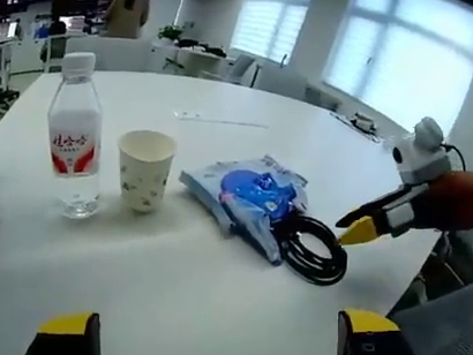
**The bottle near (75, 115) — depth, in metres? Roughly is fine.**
0.17 m

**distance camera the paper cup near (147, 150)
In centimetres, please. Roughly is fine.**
24 cm

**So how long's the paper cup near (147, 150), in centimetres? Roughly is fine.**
9 cm

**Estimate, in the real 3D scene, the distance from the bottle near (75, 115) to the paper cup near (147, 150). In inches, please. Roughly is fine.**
3 in

